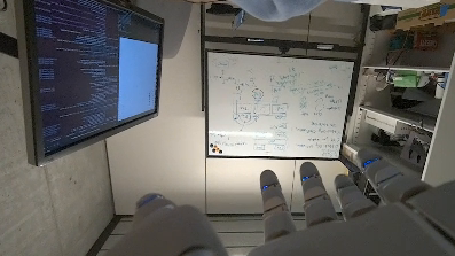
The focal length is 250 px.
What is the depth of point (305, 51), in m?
1.992
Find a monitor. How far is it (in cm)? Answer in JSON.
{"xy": [89, 39], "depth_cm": 64.3}
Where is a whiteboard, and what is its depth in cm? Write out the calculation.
Position in the image: (275, 97)
Edges: (208, 104), (345, 107)
Apparent size = √((345 − 208)² + (107 − 104)²) = 137 px
Actual size ≈ 112.8 cm
Depth = focal length × actual size / apparent size = 250 × 112.8 / 137 = 205.8 cm
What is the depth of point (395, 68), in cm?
169.6
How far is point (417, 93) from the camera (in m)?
1.663
